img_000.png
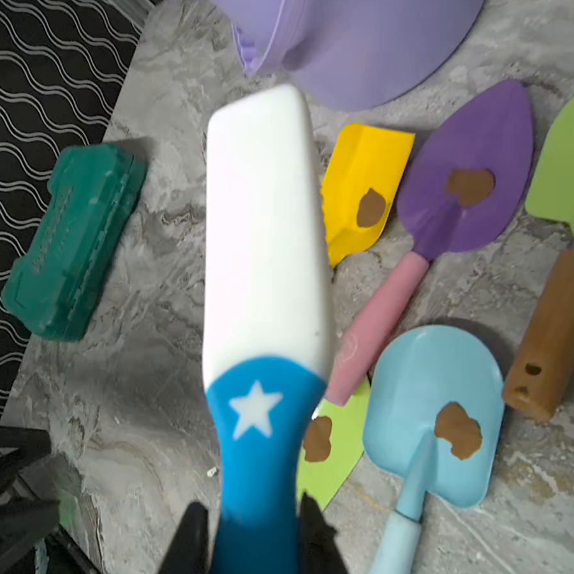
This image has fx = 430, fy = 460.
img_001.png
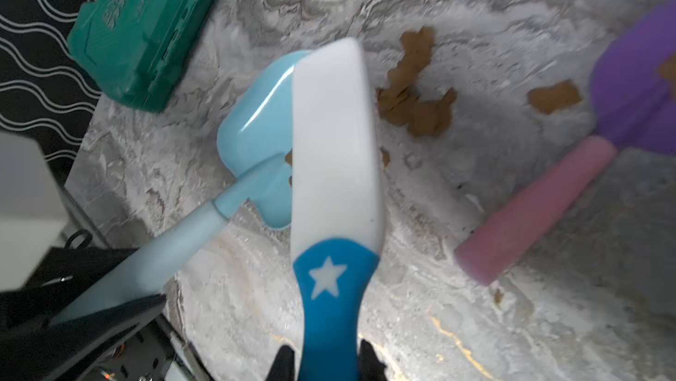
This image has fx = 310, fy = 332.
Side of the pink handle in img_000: right.
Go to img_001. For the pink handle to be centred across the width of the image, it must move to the left.
